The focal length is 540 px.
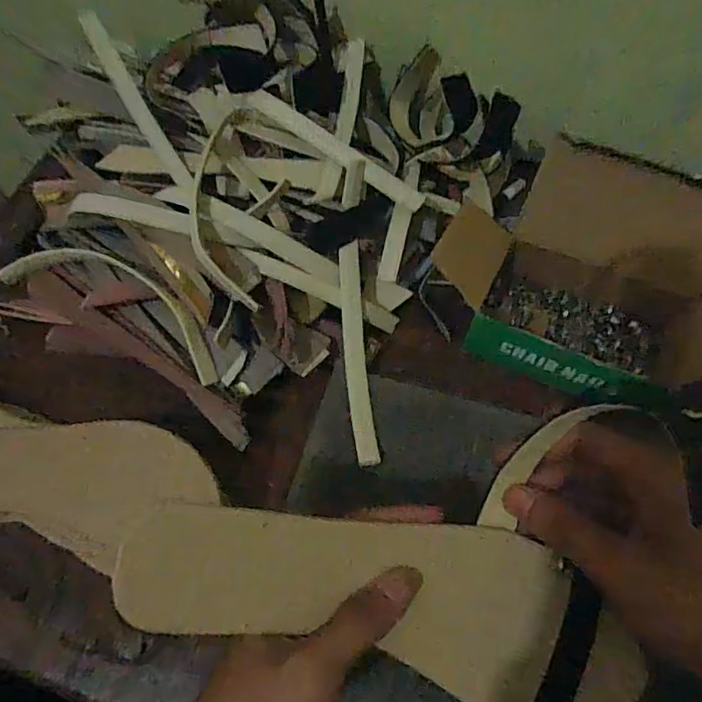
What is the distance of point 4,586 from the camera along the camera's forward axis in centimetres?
31.1

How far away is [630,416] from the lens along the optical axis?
333 millimetres

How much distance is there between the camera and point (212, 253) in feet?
1.08

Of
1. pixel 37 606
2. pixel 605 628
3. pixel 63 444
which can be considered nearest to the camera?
pixel 605 628

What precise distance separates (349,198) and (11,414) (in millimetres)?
261

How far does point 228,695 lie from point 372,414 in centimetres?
17.1

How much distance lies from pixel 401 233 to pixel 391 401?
0.11 m

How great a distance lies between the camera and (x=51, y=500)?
33.4cm

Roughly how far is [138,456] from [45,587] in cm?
9.2

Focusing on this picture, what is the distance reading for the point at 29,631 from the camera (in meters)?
0.31

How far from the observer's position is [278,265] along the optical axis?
0.35 meters

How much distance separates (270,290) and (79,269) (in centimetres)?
14.1

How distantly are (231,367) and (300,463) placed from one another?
2.91 inches

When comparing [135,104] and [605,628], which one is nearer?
[605,628]

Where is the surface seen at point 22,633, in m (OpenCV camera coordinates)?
(-0.192, 0.166, 0.306)

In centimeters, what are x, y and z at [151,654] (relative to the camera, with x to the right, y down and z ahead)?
(-11.6, 17.6, 30.5)

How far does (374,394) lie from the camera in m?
0.35

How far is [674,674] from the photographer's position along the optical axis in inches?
10.58

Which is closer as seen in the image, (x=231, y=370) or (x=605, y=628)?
(x=605, y=628)

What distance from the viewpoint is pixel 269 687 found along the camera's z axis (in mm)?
221

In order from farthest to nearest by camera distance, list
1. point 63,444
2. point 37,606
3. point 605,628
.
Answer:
point 63,444 → point 37,606 → point 605,628

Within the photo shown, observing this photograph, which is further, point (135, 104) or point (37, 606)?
point (135, 104)

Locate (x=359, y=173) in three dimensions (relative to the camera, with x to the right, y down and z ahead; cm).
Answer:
(0.5, -11.3, 34.7)
